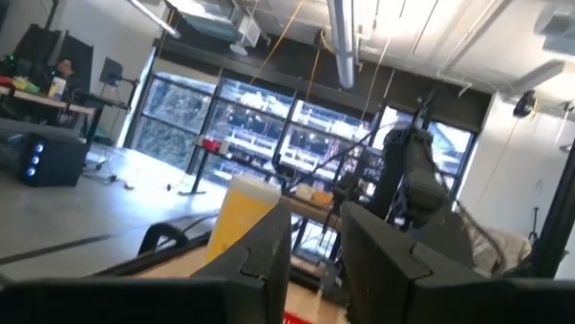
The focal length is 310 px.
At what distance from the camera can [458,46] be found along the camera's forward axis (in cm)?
349.4

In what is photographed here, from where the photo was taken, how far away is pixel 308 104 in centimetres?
469.8

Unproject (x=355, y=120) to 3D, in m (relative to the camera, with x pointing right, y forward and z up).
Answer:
(1.002, 4.519, 0.602)

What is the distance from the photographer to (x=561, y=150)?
12.389 ft

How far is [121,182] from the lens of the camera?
13.141ft

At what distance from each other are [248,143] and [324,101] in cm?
132.2

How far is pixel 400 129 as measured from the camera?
24.34 inches

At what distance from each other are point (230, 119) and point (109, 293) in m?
5.02

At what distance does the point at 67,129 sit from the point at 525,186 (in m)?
5.48

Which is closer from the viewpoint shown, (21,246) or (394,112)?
(21,246)

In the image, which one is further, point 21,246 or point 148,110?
point 148,110

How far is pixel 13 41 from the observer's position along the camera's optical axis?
337.5cm

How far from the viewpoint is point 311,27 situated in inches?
172.39

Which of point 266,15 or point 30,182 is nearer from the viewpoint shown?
point 30,182

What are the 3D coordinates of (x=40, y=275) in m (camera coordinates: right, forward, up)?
(-1.397, 1.755, -0.643)

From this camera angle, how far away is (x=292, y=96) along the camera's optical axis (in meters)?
4.77

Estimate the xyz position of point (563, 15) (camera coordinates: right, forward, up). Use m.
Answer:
(1.927, 2.112, 1.023)

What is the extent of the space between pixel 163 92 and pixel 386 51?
3.61 metres

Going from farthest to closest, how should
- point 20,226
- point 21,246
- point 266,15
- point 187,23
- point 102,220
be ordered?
point 187,23 → point 266,15 → point 102,220 → point 20,226 → point 21,246

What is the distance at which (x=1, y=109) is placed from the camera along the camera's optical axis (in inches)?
109.06

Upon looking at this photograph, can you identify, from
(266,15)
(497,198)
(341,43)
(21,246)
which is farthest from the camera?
(266,15)

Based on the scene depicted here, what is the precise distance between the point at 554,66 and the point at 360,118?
2230 mm

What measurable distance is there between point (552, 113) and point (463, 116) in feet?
3.35
